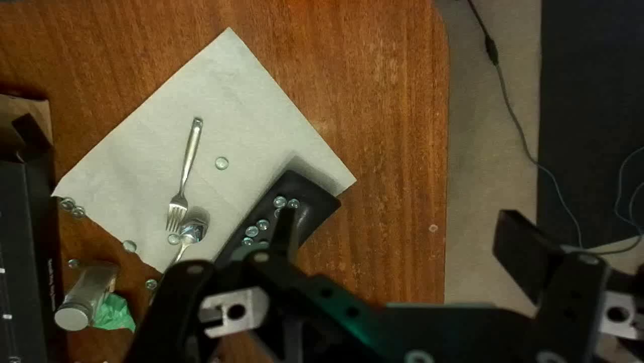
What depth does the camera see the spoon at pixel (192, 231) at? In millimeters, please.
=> It's roughly 570 mm from the lens.
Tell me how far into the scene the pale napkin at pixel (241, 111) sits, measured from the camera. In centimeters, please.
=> Estimated at 51.3 cm.
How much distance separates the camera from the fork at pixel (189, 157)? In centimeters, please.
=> Around 53.2 cm.
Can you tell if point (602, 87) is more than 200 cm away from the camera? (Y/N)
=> N
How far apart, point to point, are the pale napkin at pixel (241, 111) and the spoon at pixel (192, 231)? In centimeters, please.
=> Just about 20.3 cm.
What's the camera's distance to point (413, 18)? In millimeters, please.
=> That's 478 mm.
